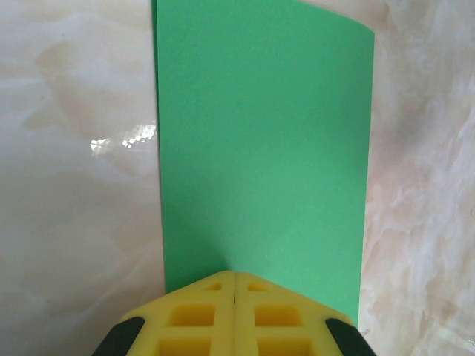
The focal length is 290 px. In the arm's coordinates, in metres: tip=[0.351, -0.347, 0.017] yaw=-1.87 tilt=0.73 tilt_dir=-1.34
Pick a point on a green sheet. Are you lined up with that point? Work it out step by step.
Green sheet: pixel (264, 79)
Going straight down, the gripper lands at: (231, 284)
Error right in the image: about 0.012 m
Error up in the image: about 0.066 m
Image right, in the arm's axes = (cos(yaw), sin(yaw)) = (cos(-1.87), sin(-1.87)) = (-0.295, -0.956)
Image up, in the arm's axes = (-sin(yaw), cos(yaw)) = (0.956, -0.295)
Move = error right * image right + error up * image up = 0.012 * (-0.295, -0.956) + 0.066 * (0.956, -0.295) = (0.060, -0.031) m
Goal = tip + move = (0.351, -0.347) + (0.060, -0.031) = (0.411, -0.378) m
Distance to move = sqrt(0.060^2 + (-0.031)^2) = 0.068 m
Lined up (within 0.02 m)? 0.068 >= 0.02, so no
